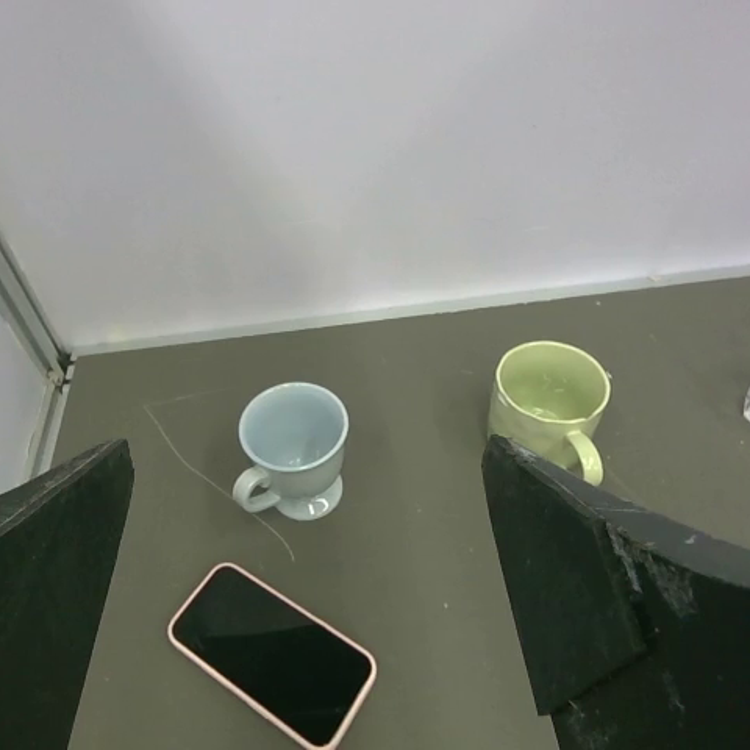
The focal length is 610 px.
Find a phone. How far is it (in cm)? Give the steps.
Pixel: (300, 672)
Edge pixels: (190, 595), (356, 714)
Size in the image = sqrt((356 - 190)^2 + (714 - 595)^2) = 204 px
Physical size: about 15.2 cm
Depth = focal length * physical size / size in the image = 610 * 15.2 / 204 = 45.5 cm
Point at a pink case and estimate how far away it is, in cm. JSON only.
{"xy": [349, 717], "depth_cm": 41.2}
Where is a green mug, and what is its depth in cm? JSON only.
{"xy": [550, 397], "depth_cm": 53.5}
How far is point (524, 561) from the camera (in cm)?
12.1
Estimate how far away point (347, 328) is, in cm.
68.4
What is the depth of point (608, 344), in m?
0.626
